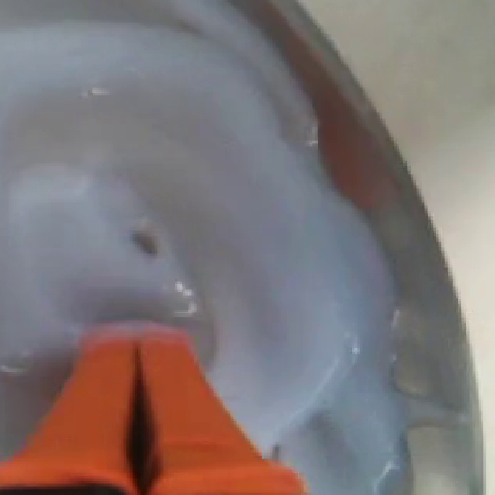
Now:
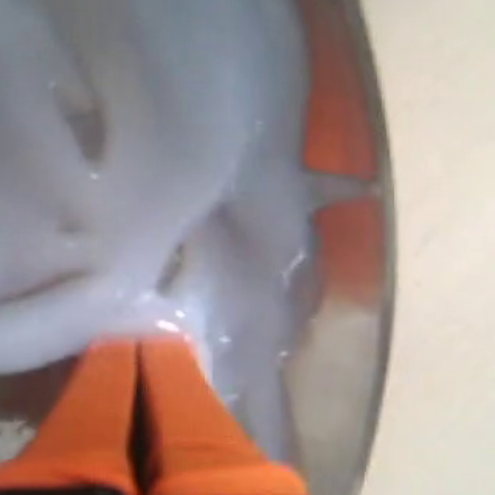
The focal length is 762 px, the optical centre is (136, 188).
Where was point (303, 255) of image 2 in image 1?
[393, 465]
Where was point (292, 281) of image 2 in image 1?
[380, 494]
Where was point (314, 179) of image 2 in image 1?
[403, 397]
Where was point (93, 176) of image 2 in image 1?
hidden
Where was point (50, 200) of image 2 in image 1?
hidden
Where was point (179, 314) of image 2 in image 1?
out of view
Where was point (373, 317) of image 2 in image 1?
out of view
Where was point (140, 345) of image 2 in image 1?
moved
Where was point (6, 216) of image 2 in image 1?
hidden
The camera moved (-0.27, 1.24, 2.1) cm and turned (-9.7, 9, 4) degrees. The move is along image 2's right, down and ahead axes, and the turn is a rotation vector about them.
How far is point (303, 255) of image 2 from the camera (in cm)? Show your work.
In image 1: (393, 465)
Lens distortion: small
Without the rotation = (393, 465) rotated by (9.7, -9, -4) degrees = (270, 305)
Shift in y = 305 − 255 = 50 px
Pixels from centre = 305 − 188 = 117 px
Depth = (focal length × move down − pixels from centre × move ahead) ÷ shift = (762 × 1.24 − 117 × 2.1) ÷ 50 = (944.88 − 245.7) ÷ 50 = 699.18 ÷ 50 = 14.0 cm
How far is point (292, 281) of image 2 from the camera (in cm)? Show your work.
In image 1: (380, 494)
Lens distortion: small
Without the rotation = (380, 494) rotated by (9.7, -9, -4) degrees = (259, 332)
Shift in y = 332 − 281 = 51 px
Pixels from centre = 332 − 188 = 144 px
Depth = (focal length × move down − pixels from centre × move ahead) ÷ shift = (762 × 1.24 − 144 × 2.1) ÷ 51 = (944.88 − 302.4) ÷ 51 = 642.48 ÷ 51 = 12.6 cm
